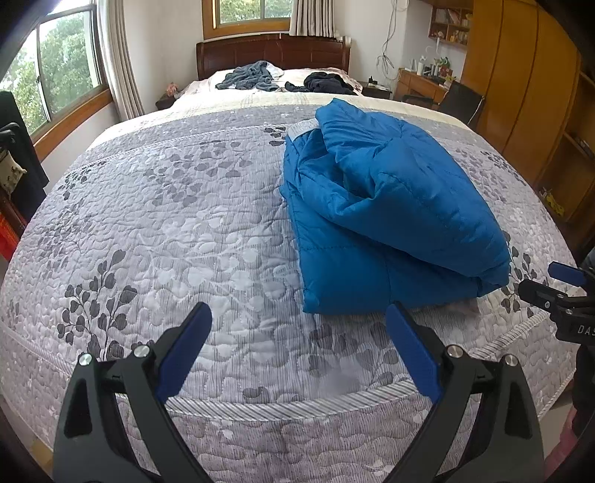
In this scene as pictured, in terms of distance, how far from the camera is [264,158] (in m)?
0.367

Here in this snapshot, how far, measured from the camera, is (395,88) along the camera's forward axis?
2323 millimetres

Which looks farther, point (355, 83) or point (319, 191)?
point (355, 83)

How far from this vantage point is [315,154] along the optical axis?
0.771 ft

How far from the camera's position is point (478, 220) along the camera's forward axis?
0.139 m

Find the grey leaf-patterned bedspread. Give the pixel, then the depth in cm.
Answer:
(167, 208), 29.0 cm

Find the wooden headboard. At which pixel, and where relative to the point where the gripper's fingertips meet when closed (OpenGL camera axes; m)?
[275, 52], offset (-0.272, 2.240, -1.788)

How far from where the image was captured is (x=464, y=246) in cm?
13.7

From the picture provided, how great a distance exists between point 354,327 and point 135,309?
0.231m

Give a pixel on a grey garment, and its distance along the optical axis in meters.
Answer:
(249, 76), 1.766 meters

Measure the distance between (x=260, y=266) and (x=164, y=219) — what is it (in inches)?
6.39

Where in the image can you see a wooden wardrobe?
(521, 93)

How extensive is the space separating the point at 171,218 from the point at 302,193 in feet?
0.637

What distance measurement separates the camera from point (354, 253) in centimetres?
18.8

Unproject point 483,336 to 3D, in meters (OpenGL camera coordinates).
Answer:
(0.218, -0.108, -0.189)

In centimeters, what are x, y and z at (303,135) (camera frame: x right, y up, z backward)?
(0.5, 13.0, -25.1)

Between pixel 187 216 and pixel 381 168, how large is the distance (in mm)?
256

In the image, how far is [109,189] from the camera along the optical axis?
0.322 m

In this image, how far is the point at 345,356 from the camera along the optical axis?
18.5 cm

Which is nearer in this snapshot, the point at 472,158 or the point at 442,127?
the point at 472,158

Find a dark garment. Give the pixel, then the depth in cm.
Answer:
(324, 83), 72.2 cm

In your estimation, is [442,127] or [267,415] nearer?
[267,415]
